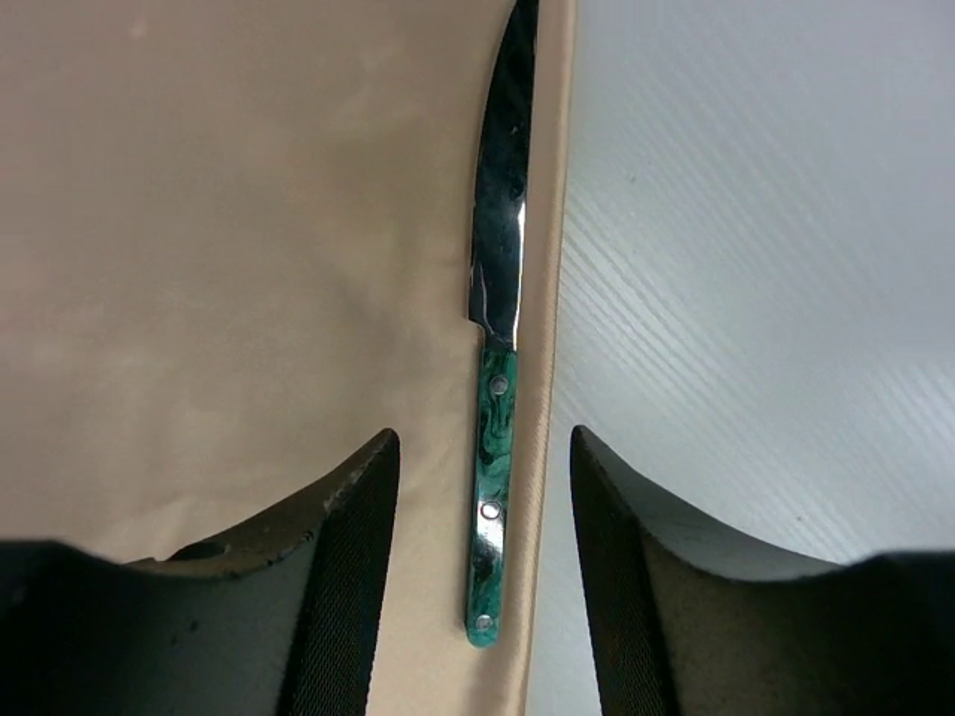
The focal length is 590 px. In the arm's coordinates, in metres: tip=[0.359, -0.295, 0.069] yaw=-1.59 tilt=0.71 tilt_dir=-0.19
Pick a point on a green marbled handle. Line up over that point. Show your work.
Green marbled handle: pixel (499, 361)
Where the gripper would land: (458, 384)
Offset right in the image ~ 0.014 m
Offset up in the image ~ 0.008 m
Image right, in the arm's axes = (cos(yaw), sin(yaw)) = (cos(-1.59), sin(-1.59)) = (-0.019, -1.000)
Image up, in the arm's axes = (-sin(yaw), cos(yaw)) = (1.000, -0.019)
Move = offset right * image right + offset up * image up = 0.014 * (-0.019, -1.000) + 0.008 * (1.000, -0.019) = (0.008, -0.014) m
Goal = tip + move = (0.359, -0.295) + (0.008, -0.014) = (0.367, -0.309) m
Distance to move = sqrt(0.008**2 + (-0.014)**2) = 0.016 m
Already lined up (within 0.02 m)? 0.016 < 0.02, so yes
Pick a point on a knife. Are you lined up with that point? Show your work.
Knife: pixel (496, 227)
Where the gripper would land: (458, 384)
Offset right in the image ~ 0.013 m
Offset up in the image ~ 0.053 m
Image right, in the arm's axes = (cos(yaw), sin(yaw)) = (cos(-1.59), sin(-1.59)) = (-0.019, -1.000)
Image up, in the arm's axes = (-sin(yaw), cos(yaw)) = (1.000, -0.019)
Move = offset right * image right + offset up * image up = 0.013 * (-0.019, -1.000) + 0.053 * (1.000, -0.019) = (0.053, -0.014) m
Goal = tip + move = (0.359, -0.295) + (0.053, -0.014) = (0.412, -0.309) m
Distance to move = sqrt(0.053**2 + (-0.014)**2) = 0.055 m
Lined up (within 0.02 m)? 0.055 >= 0.02, so no
